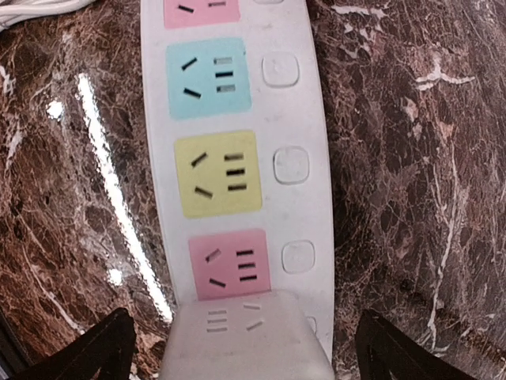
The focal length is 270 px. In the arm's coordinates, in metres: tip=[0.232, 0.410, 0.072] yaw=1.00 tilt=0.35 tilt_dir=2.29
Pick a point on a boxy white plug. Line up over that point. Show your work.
Boxy white plug: at (255, 336)
Going straight down, the gripper lands at: (246, 328)
Error right in the image ~ 0.003 m
Error up in the image ~ -0.001 m
Image right, in the arm's axes = (cos(yaw), sin(yaw)) = (cos(1.00), sin(1.00)) = (0.540, 0.841)
Image up, in the arm's axes = (-sin(yaw), cos(yaw)) = (-0.841, 0.540)
Move = error right * image right + error up * image up = 0.003 * (0.540, 0.841) + (-0.001) * (-0.841, 0.540) = (0.002, 0.002) m
Goal = tip + move = (0.232, 0.410) + (0.002, 0.002) = (0.234, 0.412) m
Distance to move = sqrt(0.002**2 + 0.002**2) = 0.003 m
Lined up to begin with (within 0.02 m)? 0.003 < 0.02, so yes
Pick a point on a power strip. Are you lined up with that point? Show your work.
Power strip: at (236, 116)
Going straight down, the gripper lands at: (246, 328)
Error right in the image ~ -0.002 m
Error up in the image ~ 0.079 m
Image right, in the arm's axes = (cos(yaw), sin(yaw)) = (cos(1.00), sin(1.00)) = (0.540, 0.841)
Image up, in the arm's axes = (-sin(yaw), cos(yaw)) = (-0.841, 0.540)
Move = error right * image right + error up * image up = -0.002 * (0.540, 0.841) + 0.079 * (-0.841, 0.540) = (-0.068, 0.041) m
Goal = tip + move = (0.232, 0.410) + (-0.068, 0.041) = (0.164, 0.451) m
Distance to move = sqrt((-0.068)**2 + 0.041**2) = 0.079 m
Lined up (within 0.02 m)? 0.079 >= 0.02, so no
